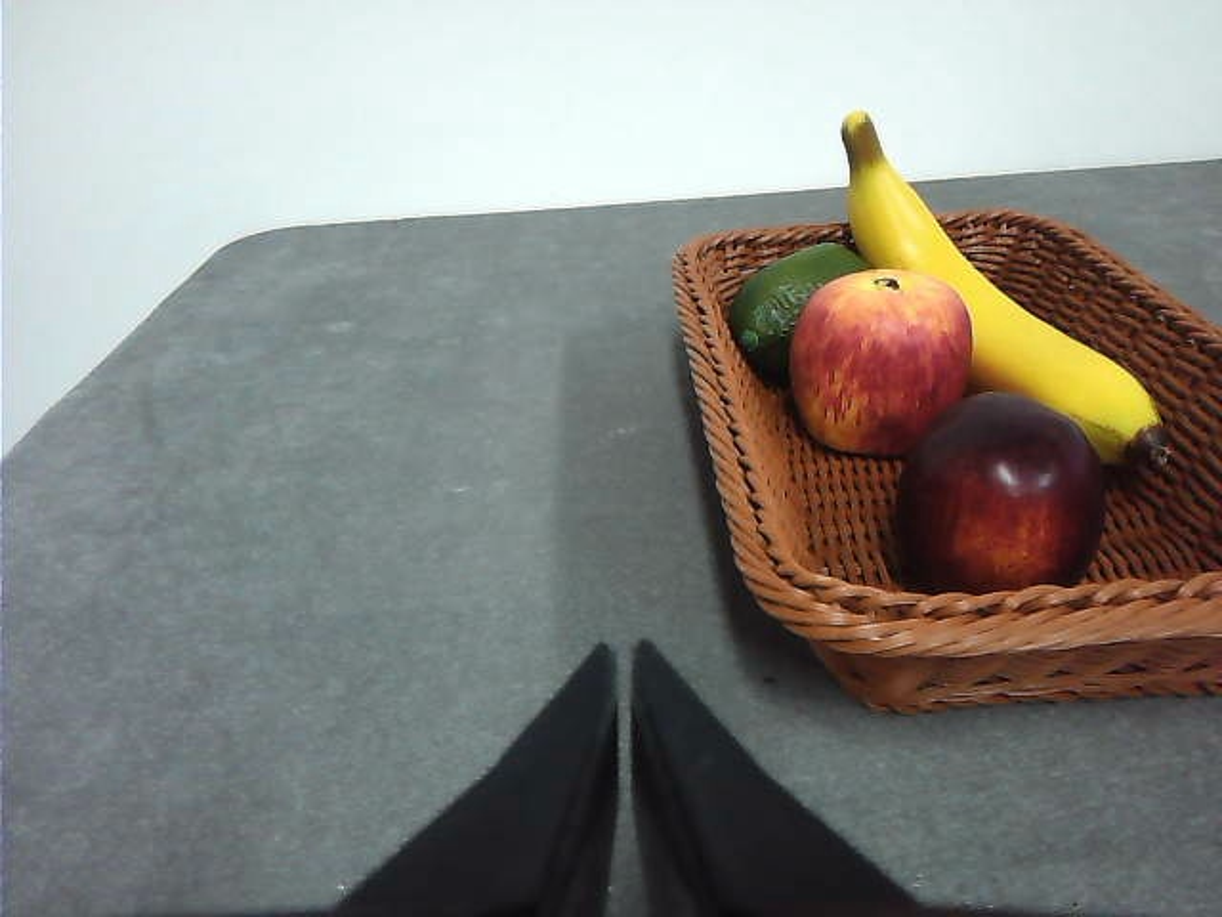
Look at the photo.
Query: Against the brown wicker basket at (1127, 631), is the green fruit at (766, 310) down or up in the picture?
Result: up
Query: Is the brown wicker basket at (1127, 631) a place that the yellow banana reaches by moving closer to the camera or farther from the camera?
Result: closer
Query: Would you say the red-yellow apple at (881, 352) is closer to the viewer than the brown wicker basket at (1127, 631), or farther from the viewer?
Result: farther
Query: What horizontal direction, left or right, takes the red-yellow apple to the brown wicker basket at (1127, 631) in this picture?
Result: right
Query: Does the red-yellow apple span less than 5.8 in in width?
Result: yes
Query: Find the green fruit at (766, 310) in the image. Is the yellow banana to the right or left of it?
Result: right
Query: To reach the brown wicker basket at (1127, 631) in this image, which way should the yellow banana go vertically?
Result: down
